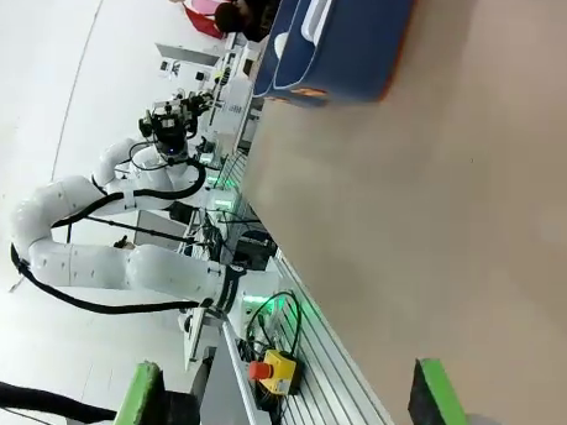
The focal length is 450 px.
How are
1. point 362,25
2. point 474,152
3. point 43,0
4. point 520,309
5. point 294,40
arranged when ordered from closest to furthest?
point 520,309 → point 474,152 → point 362,25 → point 294,40 → point 43,0

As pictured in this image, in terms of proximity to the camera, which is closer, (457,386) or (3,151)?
(457,386)

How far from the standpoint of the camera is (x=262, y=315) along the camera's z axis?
1.121 metres

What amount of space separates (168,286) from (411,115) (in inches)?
31.80

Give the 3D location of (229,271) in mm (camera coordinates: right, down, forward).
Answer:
(-139, 149, 1132)

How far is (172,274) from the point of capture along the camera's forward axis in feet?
3.484

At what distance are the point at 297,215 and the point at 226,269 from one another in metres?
0.477

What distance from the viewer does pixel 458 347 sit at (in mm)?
280

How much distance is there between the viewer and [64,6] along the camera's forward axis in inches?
181.36

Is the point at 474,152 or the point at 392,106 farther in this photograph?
the point at 392,106

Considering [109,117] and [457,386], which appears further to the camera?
[109,117]

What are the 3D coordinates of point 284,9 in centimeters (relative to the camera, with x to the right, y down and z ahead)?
(0.4, -39.4, 80.6)

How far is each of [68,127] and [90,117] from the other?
11.77 inches

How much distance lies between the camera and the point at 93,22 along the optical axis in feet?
15.673

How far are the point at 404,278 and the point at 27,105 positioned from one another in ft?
18.136

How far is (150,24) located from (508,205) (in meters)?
5.587

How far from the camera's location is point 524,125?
270 mm

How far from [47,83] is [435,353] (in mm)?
5570

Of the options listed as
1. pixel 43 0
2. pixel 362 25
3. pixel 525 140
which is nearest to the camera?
pixel 525 140

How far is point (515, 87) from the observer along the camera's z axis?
285 millimetres

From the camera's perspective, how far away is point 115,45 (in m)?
4.933

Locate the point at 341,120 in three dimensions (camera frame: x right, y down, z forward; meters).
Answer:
(0.082, -0.130, 0.619)

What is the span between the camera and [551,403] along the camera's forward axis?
0.629ft
